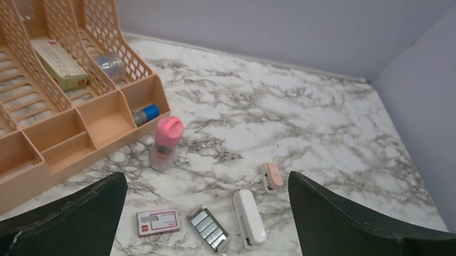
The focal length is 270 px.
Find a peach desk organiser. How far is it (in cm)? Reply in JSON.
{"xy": [33, 134], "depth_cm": 40.4}
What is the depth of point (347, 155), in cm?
71.8
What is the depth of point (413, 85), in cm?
83.6
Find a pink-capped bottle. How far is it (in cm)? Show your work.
Location: (169, 128)
Endpoints: (154, 140), (176, 146)
Size in pixels = sqrt((176 - 154)^2 + (146 - 140)^2) = 23 px
Actual size: about 3.6 cm
Depth = focal length * actual size / size in pixels = 270 * 3.6 / 23 = 42.3 cm
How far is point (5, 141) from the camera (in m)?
0.378
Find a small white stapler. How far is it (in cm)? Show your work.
Location: (248, 216)
Endpoints: (239, 191), (256, 245)
Size in pixels = sqrt((256 - 239)^2 + (245 - 191)^2) = 57 px
Actual size: about 10.0 cm
Depth = focal length * actual size / size in pixels = 270 * 10.0 / 57 = 47.4 cm
